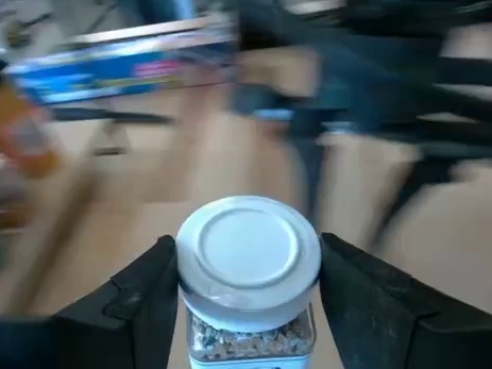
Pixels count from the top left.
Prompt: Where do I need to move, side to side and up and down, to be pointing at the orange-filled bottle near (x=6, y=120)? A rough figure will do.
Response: 18 centimetres to the left, 1 centimetre up

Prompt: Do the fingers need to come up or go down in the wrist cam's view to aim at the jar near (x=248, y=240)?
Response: up

